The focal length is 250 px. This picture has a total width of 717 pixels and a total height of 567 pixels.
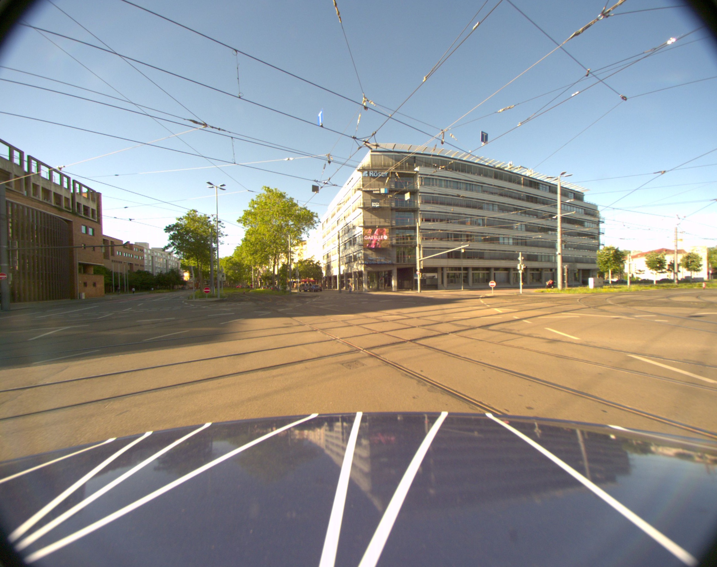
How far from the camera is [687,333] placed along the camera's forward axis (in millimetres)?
8248

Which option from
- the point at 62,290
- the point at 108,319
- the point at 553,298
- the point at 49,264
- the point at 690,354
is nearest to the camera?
the point at 690,354

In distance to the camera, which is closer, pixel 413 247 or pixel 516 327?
pixel 516 327

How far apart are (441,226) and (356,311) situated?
3609 cm

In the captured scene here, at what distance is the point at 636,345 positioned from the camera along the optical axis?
6.75 meters

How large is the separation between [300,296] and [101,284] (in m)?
43.7

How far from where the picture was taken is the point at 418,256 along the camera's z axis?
143 ft

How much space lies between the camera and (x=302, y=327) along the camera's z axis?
33.0ft

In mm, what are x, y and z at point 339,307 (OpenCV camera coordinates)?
(-1465, 1507, 18206)

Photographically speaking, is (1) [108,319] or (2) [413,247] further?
(2) [413,247]

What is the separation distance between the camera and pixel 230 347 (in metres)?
7.04

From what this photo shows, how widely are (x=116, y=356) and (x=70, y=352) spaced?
5.89ft

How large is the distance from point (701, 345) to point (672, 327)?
364 cm

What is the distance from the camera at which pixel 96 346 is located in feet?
24.5

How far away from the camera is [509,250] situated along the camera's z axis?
52.1 m

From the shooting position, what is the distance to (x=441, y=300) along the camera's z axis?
2462cm

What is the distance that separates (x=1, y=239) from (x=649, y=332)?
5273cm

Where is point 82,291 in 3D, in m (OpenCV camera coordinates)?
(-47.04, 0.86, 42.61)

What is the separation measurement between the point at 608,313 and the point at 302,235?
145ft

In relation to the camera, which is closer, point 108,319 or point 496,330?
point 496,330

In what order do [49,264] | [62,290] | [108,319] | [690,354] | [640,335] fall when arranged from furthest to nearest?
[62,290], [49,264], [108,319], [640,335], [690,354]

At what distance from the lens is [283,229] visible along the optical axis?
134 feet

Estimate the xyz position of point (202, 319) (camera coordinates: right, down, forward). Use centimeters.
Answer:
(-818, 172, 1309)
